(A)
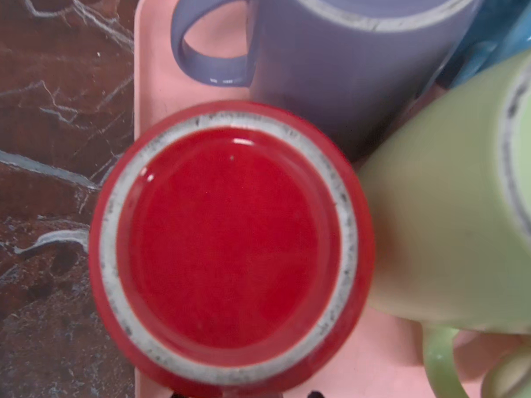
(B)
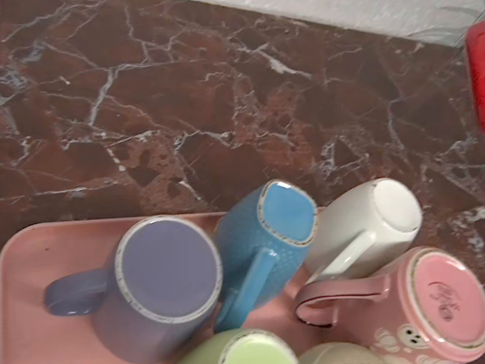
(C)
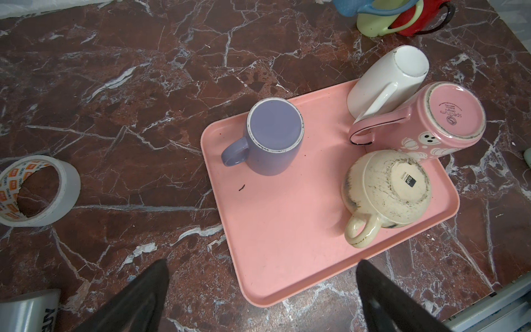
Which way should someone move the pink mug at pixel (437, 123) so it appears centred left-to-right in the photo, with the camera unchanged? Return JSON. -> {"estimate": "left"}
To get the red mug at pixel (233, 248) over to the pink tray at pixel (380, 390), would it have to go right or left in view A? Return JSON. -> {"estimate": "right"}
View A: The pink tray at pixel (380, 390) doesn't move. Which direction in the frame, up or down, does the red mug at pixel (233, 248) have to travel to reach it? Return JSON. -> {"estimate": "down"}
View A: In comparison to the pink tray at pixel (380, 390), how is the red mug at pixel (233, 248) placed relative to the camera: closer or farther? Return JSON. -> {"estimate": "closer"}
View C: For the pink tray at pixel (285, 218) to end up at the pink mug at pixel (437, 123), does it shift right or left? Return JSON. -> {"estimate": "right"}
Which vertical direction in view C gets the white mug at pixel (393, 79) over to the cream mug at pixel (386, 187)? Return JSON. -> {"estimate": "down"}
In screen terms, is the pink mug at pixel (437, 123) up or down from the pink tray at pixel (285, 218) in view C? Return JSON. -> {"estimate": "up"}
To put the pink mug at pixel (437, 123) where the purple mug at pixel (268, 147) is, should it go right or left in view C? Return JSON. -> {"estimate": "left"}
